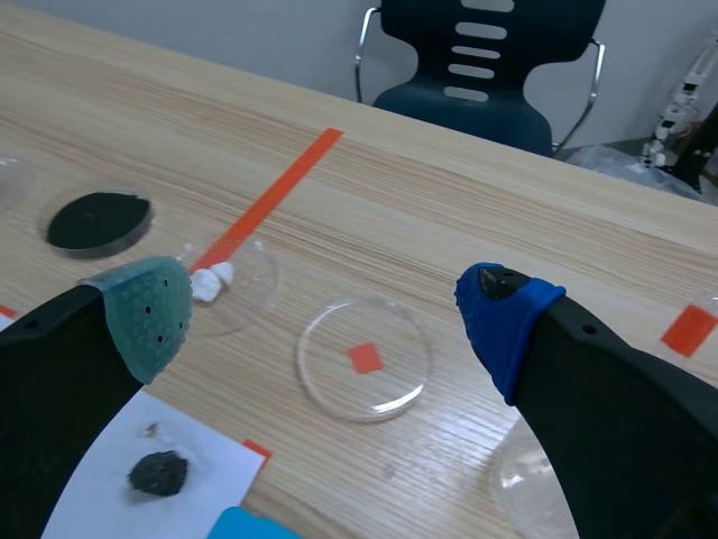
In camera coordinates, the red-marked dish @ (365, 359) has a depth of thirty-one centimetres.
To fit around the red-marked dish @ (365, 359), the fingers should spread nine centimetres.
